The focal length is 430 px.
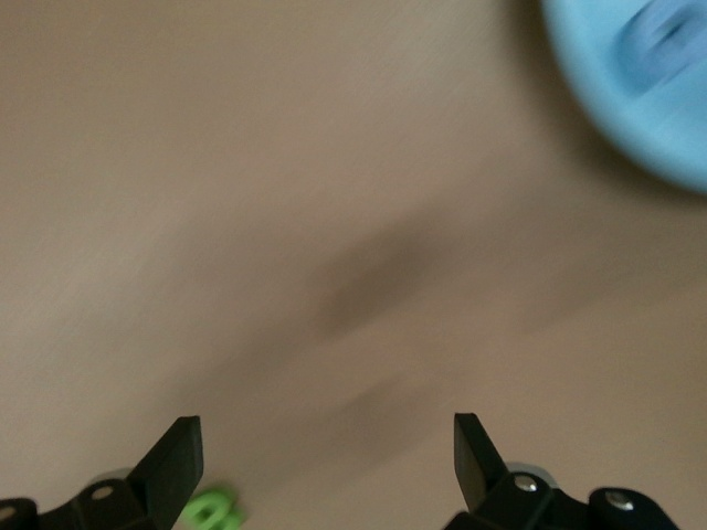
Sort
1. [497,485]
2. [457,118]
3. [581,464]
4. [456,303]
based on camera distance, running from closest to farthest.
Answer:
[497,485] < [457,118] < [456,303] < [581,464]

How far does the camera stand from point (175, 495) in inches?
4.96

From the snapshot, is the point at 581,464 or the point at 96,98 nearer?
the point at 96,98

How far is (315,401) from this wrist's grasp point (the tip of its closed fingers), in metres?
0.064

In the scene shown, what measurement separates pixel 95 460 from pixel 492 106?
0.278 metres

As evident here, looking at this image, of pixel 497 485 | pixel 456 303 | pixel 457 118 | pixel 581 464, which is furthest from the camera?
pixel 581 464

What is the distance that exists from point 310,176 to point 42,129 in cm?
12.4

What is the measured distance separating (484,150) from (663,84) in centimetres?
7.5

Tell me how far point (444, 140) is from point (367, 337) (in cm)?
10.1

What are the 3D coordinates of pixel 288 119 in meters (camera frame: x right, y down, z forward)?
(-0.030, -0.066, 0.190)

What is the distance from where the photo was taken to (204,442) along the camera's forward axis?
0.233 metres

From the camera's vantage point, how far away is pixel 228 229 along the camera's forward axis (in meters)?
0.203

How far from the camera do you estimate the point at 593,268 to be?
8.03 inches

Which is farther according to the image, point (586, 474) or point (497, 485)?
point (586, 474)

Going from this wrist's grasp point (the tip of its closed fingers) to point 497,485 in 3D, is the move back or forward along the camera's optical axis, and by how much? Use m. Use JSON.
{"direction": "back", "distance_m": 0.059}

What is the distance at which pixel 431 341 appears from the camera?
21.6 centimetres

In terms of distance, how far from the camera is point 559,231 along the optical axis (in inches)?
7.86

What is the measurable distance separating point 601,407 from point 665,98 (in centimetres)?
15.2

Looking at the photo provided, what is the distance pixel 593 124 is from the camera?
0.611 feet

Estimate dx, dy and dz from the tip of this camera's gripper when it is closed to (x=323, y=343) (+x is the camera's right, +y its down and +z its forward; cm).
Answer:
(-0.6, -2.1, 5.3)

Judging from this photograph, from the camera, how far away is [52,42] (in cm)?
18.4

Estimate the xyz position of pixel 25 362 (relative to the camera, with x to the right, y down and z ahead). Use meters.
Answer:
(-0.174, 0.051, 0.223)

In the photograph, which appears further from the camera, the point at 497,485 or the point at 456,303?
the point at 456,303

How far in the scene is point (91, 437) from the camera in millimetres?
234

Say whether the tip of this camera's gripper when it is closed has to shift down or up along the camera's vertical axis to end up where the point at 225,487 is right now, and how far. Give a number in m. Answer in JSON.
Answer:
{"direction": "down", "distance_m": 0.066}

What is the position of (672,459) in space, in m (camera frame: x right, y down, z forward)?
(0.172, 0.105, 0.231)

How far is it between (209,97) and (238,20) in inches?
1.35
